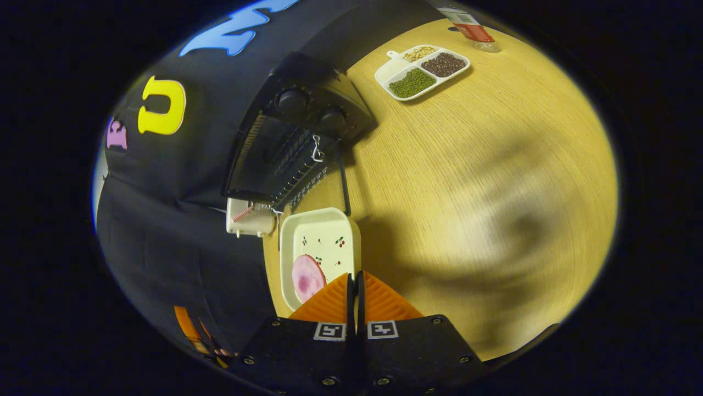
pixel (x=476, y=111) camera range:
14 cm
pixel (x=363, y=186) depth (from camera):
26 cm
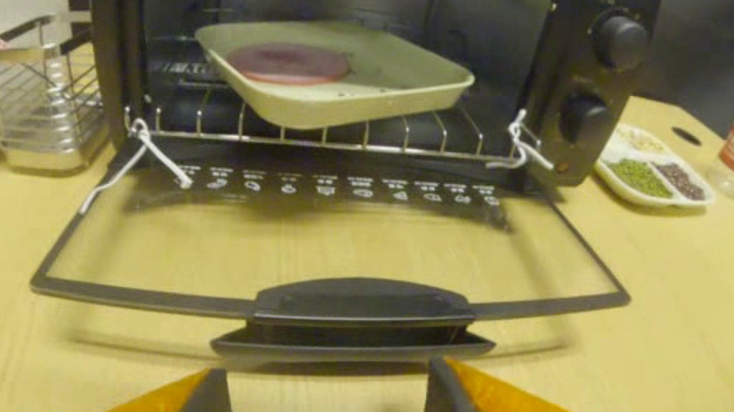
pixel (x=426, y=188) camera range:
31 cm
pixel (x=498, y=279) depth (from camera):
25 cm
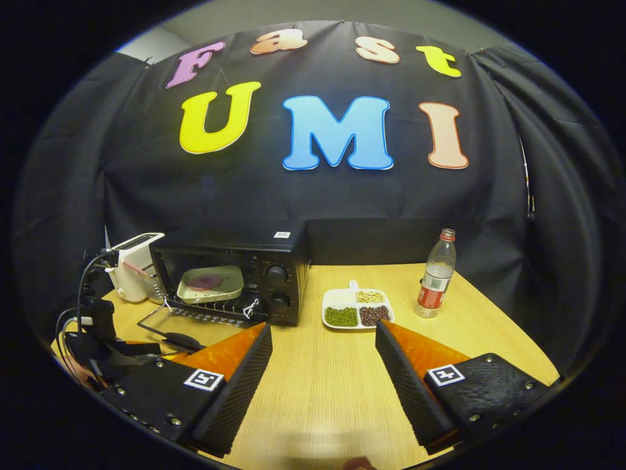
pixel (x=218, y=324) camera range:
36 cm
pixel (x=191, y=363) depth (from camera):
7 cm
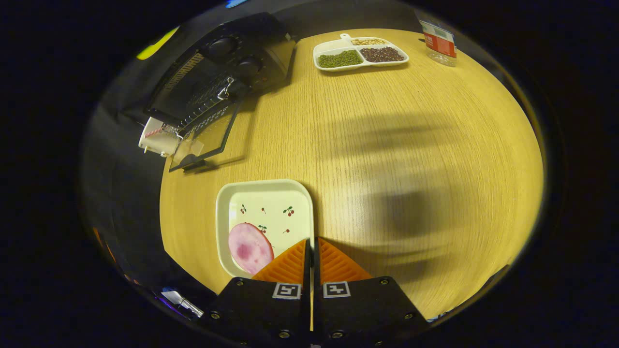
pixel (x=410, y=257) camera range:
10 cm
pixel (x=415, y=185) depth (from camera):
12 cm
